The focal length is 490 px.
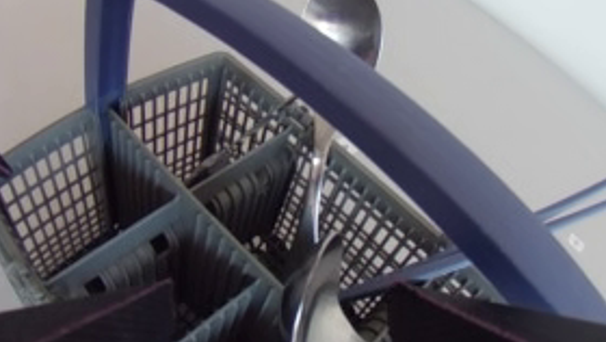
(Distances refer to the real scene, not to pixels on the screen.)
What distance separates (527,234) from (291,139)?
6.42 inches

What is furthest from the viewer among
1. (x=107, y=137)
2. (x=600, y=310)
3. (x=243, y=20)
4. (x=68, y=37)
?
(x=68, y=37)

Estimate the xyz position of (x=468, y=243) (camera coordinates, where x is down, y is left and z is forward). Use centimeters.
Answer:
(1.5, -3.4, 9.8)

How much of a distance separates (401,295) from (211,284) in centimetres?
13.2

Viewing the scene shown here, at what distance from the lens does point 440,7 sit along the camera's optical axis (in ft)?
1.998

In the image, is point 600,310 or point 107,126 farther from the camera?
point 107,126

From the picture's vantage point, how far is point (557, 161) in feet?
1.537

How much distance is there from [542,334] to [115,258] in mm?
172

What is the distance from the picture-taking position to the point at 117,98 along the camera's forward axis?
8.37 inches

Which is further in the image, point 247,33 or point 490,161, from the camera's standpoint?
point 490,161

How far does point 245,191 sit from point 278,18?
0.433ft

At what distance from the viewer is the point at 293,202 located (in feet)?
0.894

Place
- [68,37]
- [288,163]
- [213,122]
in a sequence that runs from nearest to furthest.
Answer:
1. [288,163]
2. [213,122]
3. [68,37]

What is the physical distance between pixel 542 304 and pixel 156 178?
164 mm

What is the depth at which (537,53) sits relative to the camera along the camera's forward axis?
60.6 centimetres

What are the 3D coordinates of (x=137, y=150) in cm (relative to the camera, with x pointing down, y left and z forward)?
(-0.9, 7.3, 20.8)

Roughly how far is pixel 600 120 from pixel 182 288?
55.2 centimetres

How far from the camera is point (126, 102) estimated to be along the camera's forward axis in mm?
221

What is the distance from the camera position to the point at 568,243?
15.70 inches

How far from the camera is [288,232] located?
285 mm

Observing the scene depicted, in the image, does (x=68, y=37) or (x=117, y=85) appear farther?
(x=68, y=37)

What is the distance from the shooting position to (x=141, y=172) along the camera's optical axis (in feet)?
0.709

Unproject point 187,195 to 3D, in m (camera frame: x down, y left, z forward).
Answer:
(0.010, 0.047, 0.197)
